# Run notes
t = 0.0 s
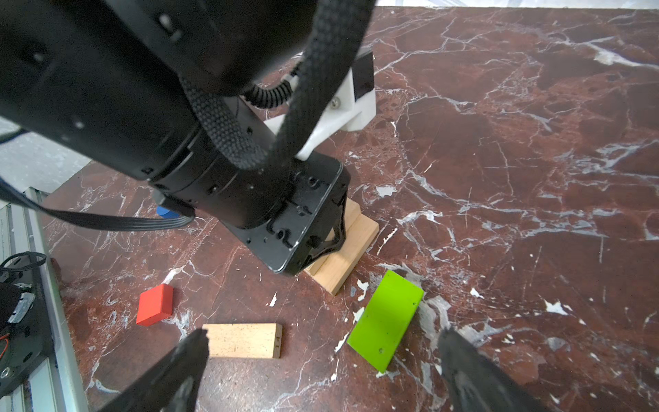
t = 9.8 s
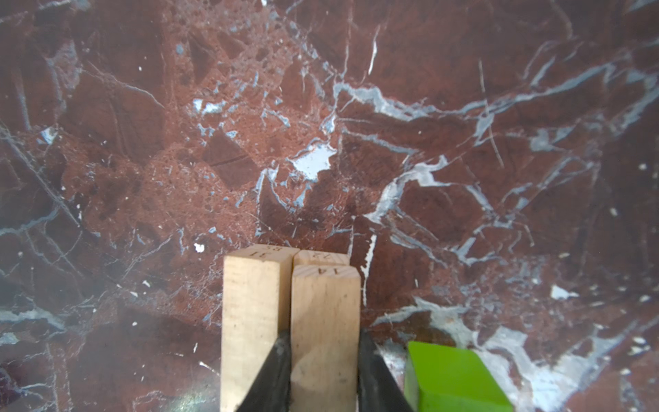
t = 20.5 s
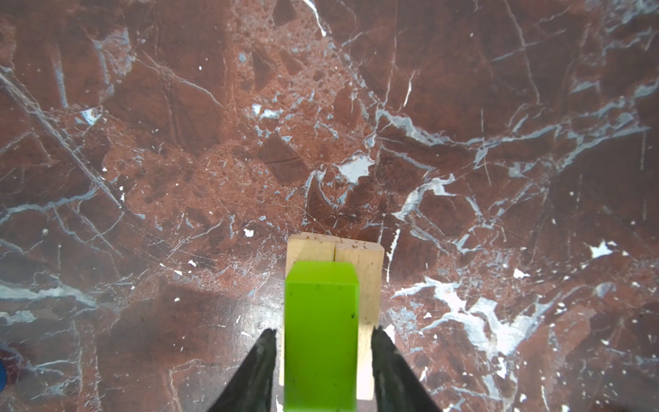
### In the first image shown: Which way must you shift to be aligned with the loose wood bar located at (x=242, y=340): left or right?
left

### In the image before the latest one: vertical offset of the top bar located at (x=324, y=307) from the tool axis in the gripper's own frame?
Estimate: 2.0 centimeters up.

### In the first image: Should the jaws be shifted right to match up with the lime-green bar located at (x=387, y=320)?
Yes.

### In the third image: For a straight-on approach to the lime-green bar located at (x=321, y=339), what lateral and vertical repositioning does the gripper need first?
Needs 0.1 centimeters to the right and 0.5 centimeters up to point at the lime-green bar located at (x=321, y=339).

